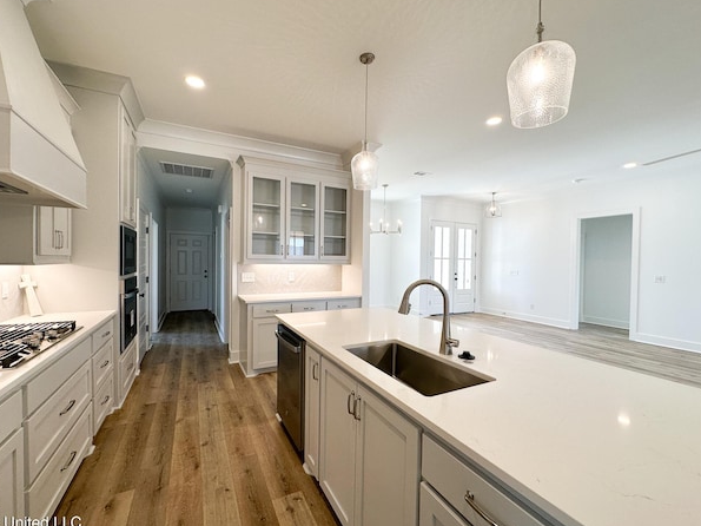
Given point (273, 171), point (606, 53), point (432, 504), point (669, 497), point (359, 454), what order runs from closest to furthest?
point (669, 497) → point (432, 504) → point (359, 454) → point (606, 53) → point (273, 171)

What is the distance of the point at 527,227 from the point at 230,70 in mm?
6691

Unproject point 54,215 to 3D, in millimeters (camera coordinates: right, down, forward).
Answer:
(-2099, -338, 2054)

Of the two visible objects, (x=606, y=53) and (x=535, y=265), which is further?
(x=535, y=265)

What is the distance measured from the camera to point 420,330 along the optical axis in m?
1.96

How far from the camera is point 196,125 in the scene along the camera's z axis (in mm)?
3299

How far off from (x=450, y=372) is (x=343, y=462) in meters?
0.67

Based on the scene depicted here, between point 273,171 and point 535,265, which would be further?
point 535,265

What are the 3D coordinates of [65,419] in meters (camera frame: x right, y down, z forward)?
(-1.56, 0.85, 1.57)

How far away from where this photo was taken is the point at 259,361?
11.1ft

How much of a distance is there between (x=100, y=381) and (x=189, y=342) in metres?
2.63

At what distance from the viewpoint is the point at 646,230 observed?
516 centimetres

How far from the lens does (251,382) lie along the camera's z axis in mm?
3212

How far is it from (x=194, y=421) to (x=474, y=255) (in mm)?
7074

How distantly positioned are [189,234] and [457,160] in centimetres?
632

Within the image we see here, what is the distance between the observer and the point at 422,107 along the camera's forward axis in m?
2.96

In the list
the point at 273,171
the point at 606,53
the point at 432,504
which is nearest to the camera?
the point at 432,504

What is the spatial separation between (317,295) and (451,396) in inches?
117

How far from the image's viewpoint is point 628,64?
7.53ft

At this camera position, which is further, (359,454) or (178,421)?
(178,421)

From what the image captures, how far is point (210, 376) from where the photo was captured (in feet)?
11.0

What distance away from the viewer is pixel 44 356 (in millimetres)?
1357

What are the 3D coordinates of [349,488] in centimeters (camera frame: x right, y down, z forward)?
(-1, 104, 137)
